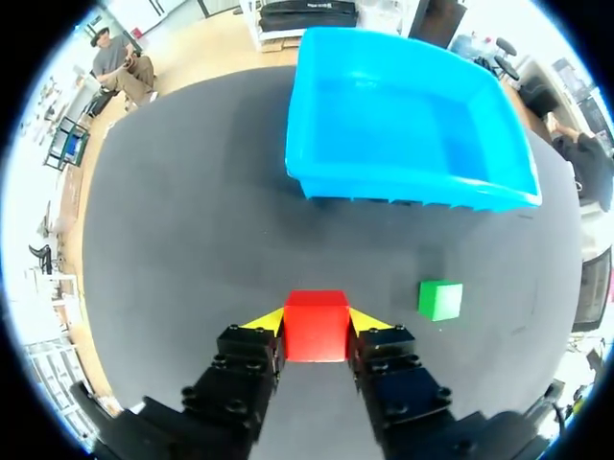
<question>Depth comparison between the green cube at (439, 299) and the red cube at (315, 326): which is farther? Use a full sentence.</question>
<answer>Of the green cube at (439, 299) and the red cube at (315, 326), the more distant from the viewpoint is the green cube.</answer>
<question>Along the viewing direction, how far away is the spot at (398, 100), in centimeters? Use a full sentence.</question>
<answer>The range from the camera to the spot at (398, 100) is 17.3 cm.</answer>
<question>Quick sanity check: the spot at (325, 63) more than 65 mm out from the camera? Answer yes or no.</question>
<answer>yes</answer>
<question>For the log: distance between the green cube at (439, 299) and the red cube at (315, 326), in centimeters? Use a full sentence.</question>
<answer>Going straight from the green cube at (439, 299) to the red cube at (315, 326) covers 10.7 cm.</answer>
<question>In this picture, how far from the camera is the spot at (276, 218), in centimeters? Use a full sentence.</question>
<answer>Seen from the camera, the spot at (276, 218) lies at a depth of 17.1 cm.</answer>
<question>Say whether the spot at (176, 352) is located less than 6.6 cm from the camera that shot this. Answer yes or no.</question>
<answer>no</answer>
